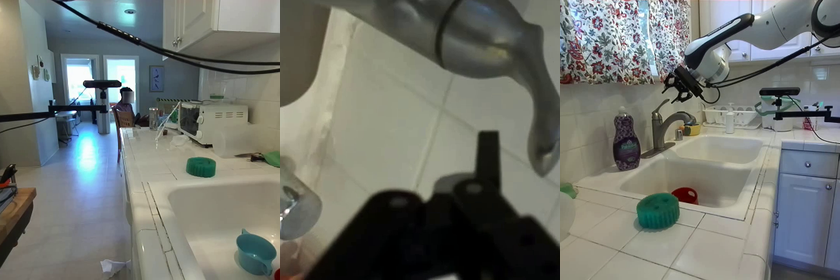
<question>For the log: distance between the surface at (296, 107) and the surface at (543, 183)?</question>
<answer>about 8.9 in</answer>
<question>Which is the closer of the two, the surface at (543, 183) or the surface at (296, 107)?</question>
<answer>the surface at (543, 183)</answer>
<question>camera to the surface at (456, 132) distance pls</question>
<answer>about 14.4 in</answer>
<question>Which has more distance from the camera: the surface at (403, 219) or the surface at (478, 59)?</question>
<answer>the surface at (478, 59)</answer>
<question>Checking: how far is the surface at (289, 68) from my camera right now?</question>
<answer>about 15.7 in</answer>
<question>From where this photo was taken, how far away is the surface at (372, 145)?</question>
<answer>about 17.0 in</answer>
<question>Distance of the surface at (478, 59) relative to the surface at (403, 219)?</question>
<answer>about 6.1 in</answer>
